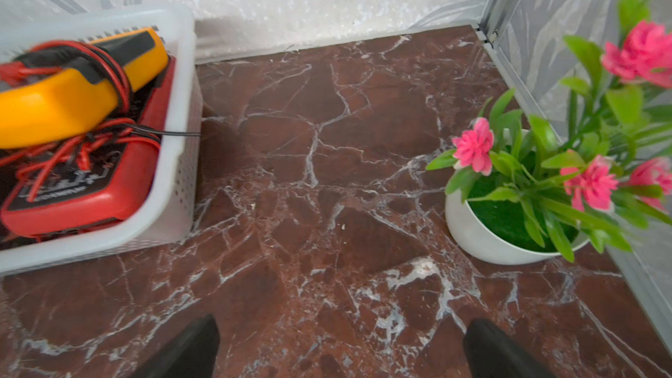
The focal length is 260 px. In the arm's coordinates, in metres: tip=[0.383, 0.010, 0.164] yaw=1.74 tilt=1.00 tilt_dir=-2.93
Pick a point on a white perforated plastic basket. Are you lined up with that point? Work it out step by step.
White perforated plastic basket: pixel (171, 221)
Spot straight below the gripper: (351, 340)
Gap right in the picture ≈ -0.154 m
Gap up in the picture ≈ 0.081 m
Picture right, in the arm's axes = (cos(yaw), sin(yaw)) = (cos(1.74), sin(1.74)) = (-0.168, 0.986)
Picture up, in the arm's axes = (-sin(yaw), cos(yaw)) = (-0.986, -0.168)
Move = gap right · picture right + gap up · picture up = -0.154 · (-0.168, 0.986) + 0.081 · (-0.986, -0.168) = (-0.054, -0.165) m
Goal = tip + move = (0.383, 0.010) + (-0.054, -0.165) = (0.329, -0.155) m
Distance to move = √((-0.054)² + (-0.165)²) = 0.174 m
Lined up (within 0.02 m)? 0.174 ≥ 0.02, so no
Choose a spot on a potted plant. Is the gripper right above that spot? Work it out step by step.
Potted plant: pixel (540, 194)
Spot straight below the gripper: (351, 340)
Gap right in the picture ≈ 0.117 m
Gap up in the picture ≈ 0.069 m
Picture right, in the arm's axes = (cos(yaw), sin(yaw)) = (cos(1.74), sin(1.74)) = (-0.168, 0.986)
Picture up, in the arm's axes = (-sin(yaw), cos(yaw)) = (-0.986, -0.168)
Move = gap right · picture right + gap up · picture up = 0.117 · (-0.168, 0.986) + 0.069 · (-0.986, -0.168) = (-0.088, 0.104) m
Goal = tip + move = (0.383, 0.010) + (-0.088, 0.104) = (0.295, 0.114) m
Distance to move = √((-0.088)² + 0.104²) = 0.136 m
Lined up (within 0.02 m)? 0.136 ≥ 0.02, so no
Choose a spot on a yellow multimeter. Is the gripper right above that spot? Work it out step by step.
Yellow multimeter: pixel (48, 108)
Spot straight below the gripper: (351, 340)
Gap right in the picture ≈ -0.168 m
Gap up in the picture ≈ 0.102 m
Picture right, in the arm's axes = (cos(yaw), sin(yaw)) = (cos(1.74), sin(1.74)) = (-0.168, 0.986)
Picture up, in the arm's axes = (-sin(yaw), cos(yaw)) = (-0.986, -0.168)
Move = gap right · picture right + gap up · picture up = -0.168 · (-0.168, 0.986) + 0.102 · (-0.986, -0.168) = (-0.072, -0.183) m
Goal = tip + move = (0.383, 0.010) + (-0.072, -0.183) = (0.311, -0.173) m
Distance to move = √((-0.072)² + (-0.183)²) = 0.197 m
Lined up (within 0.02 m)? 0.197 ≥ 0.02, so no
